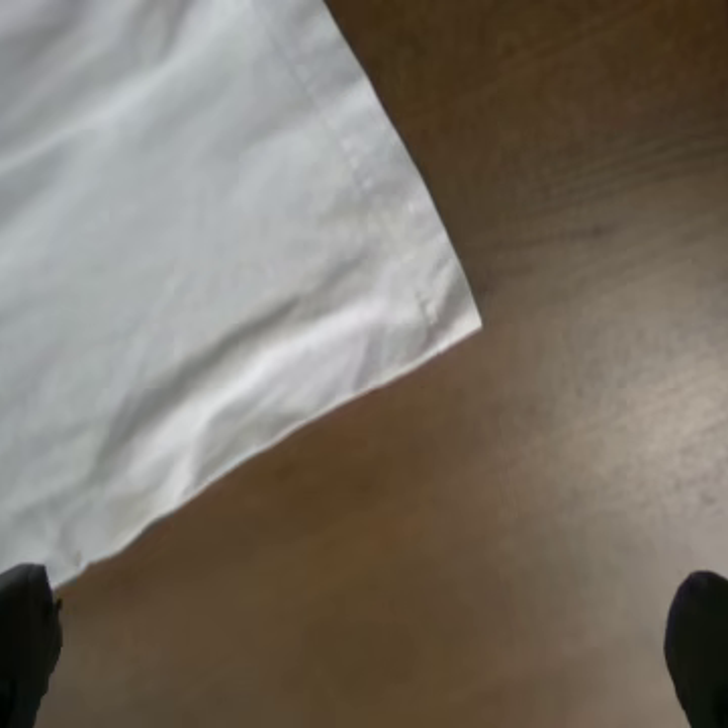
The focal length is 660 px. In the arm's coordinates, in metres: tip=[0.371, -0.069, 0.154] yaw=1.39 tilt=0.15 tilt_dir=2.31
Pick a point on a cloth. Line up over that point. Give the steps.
Cloth: pixel (87, 253)
Where the gripper would land: (324, 323)
Error right in the picture ≈ -0.085 m
Error up in the picture ≈ 0.027 m
Picture right, in the arm's axes = (cos(yaw), sin(yaw)) = (cos(1.39), sin(1.39)) = (0.180, 0.984)
Picture up, in the arm's axes = (-sin(yaw), cos(yaw)) = (-0.984, 0.180)
Move = error right × picture right + error up × picture up = -0.085 × (0.180, 0.984) + 0.027 × (-0.984, 0.180) = (-0.042, -0.079) m
New position = tip + move = (0.371, -0.069) + (-0.042, -0.079) = (0.329, -0.148) m
Length of the move = √((-0.042)² + (-0.079)²) = 0.089 m
Lined up already (within 0.02 m)? 0.089 ≥ 0.02, so no
